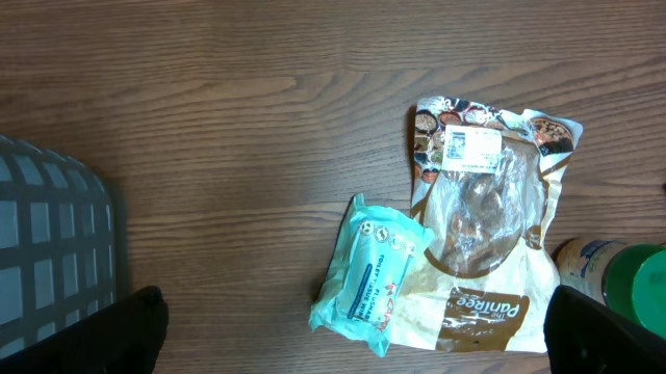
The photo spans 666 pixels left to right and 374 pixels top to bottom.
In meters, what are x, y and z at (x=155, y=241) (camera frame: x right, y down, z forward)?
(-0.165, 0.049, 0.311)

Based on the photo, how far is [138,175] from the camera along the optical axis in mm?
313

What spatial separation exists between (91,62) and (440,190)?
1.138 ft

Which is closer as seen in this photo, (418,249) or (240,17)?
(418,249)

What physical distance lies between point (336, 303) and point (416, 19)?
278 mm

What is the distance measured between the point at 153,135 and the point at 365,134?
19.9 centimetres

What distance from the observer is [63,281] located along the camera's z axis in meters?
0.208

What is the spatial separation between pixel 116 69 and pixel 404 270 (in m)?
0.325

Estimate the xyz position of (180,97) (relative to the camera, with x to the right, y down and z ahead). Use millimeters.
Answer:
(-145, -86, 317)

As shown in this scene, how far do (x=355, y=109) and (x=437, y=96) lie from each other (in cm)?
8.1

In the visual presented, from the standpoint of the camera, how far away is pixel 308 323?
312 mm

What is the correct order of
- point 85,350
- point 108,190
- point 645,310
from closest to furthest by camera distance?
point 85,350, point 645,310, point 108,190

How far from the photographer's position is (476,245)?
0.296 metres

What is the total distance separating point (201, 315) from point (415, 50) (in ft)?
1.057

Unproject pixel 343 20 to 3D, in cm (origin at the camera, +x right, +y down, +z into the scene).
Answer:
(0.9, -16.3, 32.6)

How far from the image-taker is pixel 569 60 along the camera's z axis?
0.332 metres

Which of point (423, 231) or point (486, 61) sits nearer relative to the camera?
point (423, 231)

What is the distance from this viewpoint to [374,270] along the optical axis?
0.286m

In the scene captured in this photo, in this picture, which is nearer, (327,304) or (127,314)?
(127,314)

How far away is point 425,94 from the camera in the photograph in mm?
325

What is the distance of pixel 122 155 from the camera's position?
313mm

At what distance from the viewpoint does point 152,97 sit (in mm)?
316

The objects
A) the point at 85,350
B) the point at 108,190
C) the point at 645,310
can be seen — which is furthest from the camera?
the point at 108,190
